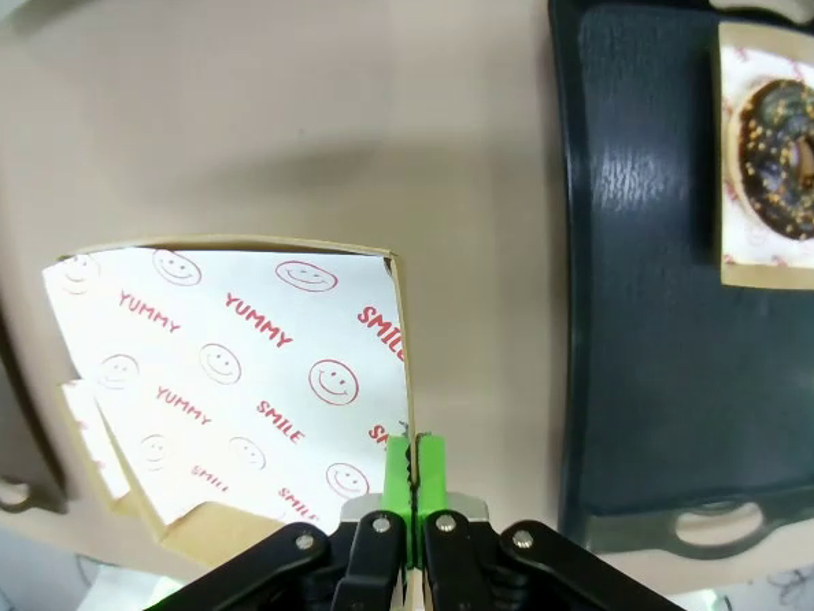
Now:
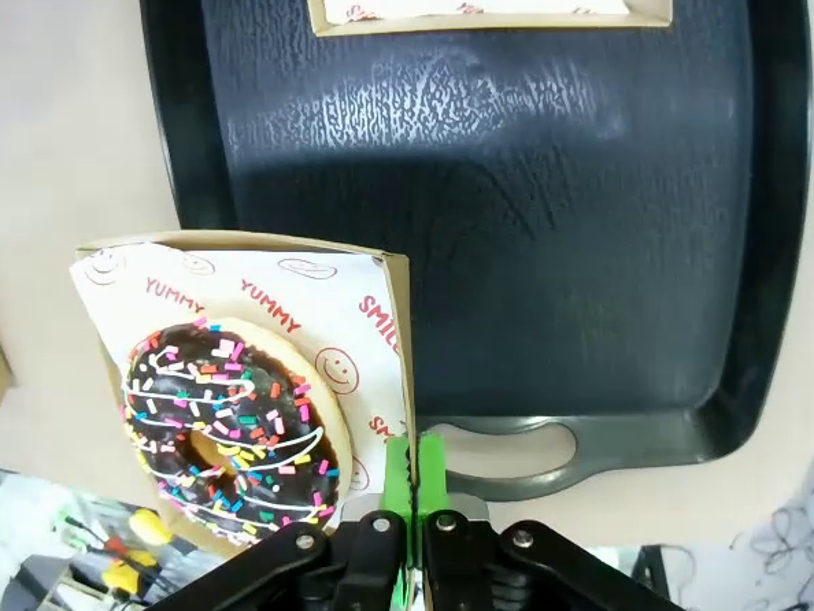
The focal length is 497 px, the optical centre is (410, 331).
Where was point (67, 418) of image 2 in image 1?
hidden
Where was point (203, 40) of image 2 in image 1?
[586, 241]
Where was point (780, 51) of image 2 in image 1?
out of view
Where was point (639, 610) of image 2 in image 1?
on the gripper
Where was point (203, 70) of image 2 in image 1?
[585, 267]
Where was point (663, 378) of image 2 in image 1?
[809, 465]
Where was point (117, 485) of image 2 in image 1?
hidden
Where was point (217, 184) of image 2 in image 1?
[580, 358]
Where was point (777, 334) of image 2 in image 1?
out of view
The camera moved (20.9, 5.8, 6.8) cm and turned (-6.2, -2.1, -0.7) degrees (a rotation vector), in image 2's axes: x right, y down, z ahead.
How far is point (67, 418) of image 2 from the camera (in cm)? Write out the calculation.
Match in image 1: hidden, so can't triangulate
Depth ≈ 34.8 cm
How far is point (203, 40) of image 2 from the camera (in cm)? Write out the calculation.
Match in image 1: (586, 241)
Lens distortion: too large to triangulate
Depth ≈ 19.2 cm
